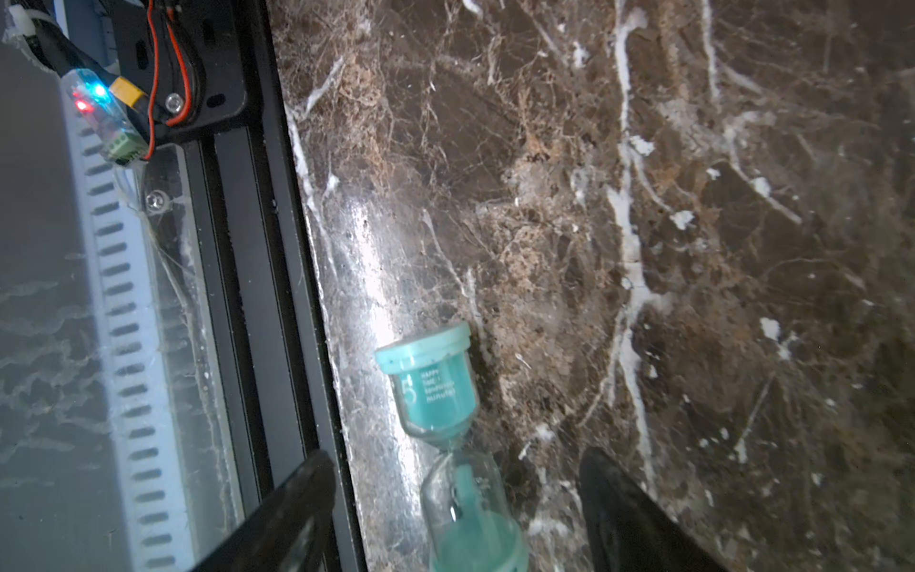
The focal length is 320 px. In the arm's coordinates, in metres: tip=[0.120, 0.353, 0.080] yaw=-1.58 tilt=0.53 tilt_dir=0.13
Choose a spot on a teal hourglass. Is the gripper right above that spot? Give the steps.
Teal hourglass: at (435, 391)
Going straight down, the gripper lands at: (464, 421)
Offset right in the image ≈ -0.011 m
Offset up in the image ≈ 0.013 m
Image right, in the arm's axes = (cos(yaw), sin(yaw)) = (cos(-1.58), sin(-1.58)) = (-0.009, -1.000)
Image up, in the arm's axes = (-sin(yaw), cos(yaw)) = (1.000, -0.009)
Move = offset right × image right + offset up × image up = -0.011 × (-0.009, -1.000) + 0.013 × (1.000, -0.009) = (0.013, 0.011) m
Goal = tip + move = (0.120, 0.353) + (0.013, 0.011) = (0.133, 0.364) m
Distance to move = √(0.013² + 0.011²) = 0.017 m
Lined up (within 0.02 m)? 0.017 < 0.02, so yes
